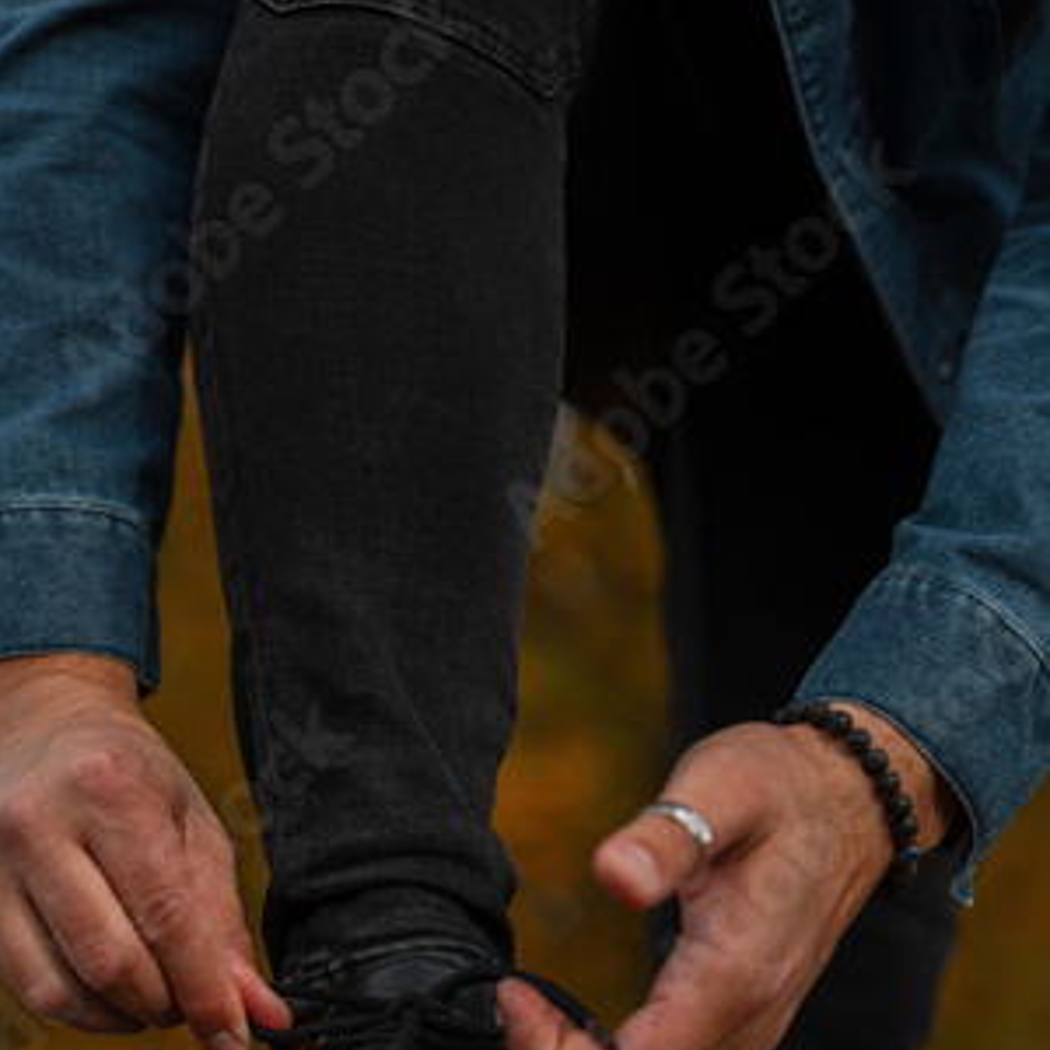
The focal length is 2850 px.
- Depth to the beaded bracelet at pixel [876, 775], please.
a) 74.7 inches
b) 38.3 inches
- b
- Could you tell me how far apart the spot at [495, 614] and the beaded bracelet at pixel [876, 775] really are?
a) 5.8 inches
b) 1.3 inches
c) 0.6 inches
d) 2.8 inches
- a
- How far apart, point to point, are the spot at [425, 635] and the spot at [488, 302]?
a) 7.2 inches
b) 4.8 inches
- b
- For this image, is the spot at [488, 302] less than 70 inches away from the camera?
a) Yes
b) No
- a
